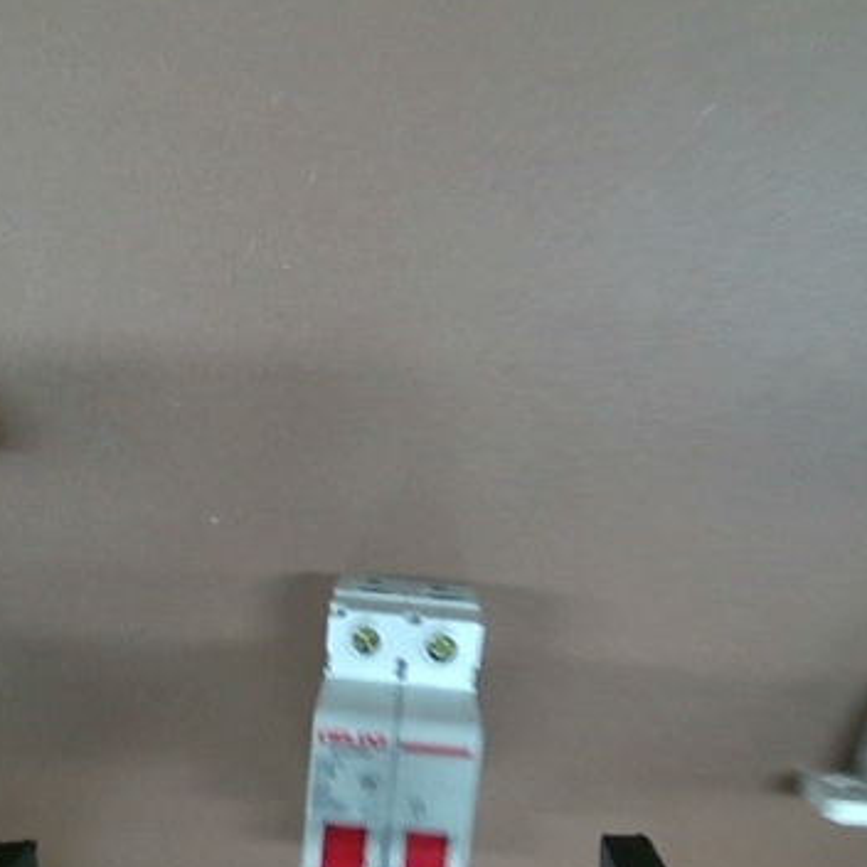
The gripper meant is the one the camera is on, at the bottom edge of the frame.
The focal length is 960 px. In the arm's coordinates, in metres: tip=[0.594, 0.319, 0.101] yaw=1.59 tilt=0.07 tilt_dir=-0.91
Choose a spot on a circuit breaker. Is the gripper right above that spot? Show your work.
Circuit breaker: pixel (392, 752)
Spot straight below the gripper: (340, 759)
Offset right in the image ≈ 0.011 m
Offset up in the image ≈ 0.002 m
Image right, in the arm's axes = (cos(yaw), sin(yaw)) = (cos(1.59), sin(1.59)) = (-0.019, 1.000)
Image up, in the arm's axes = (-sin(yaw), cos(yaw)) = (-1.000, -0.019)
Move = offset right · image right + offset up · image up = 0.011 · (-0.019, 1.000) + 0.002 · (-1.000, -0.019) = (-0.002, 0.011) m
New position = tip + move = (0.594, 0.319) + (-0.002, 0.011) = (0.592, 0.330) m
Distance to move = √((-0.002)² + 0.011²) = 0.011 m
Lined up (within 0.02 m)? 0.011 < 0.02, so yes
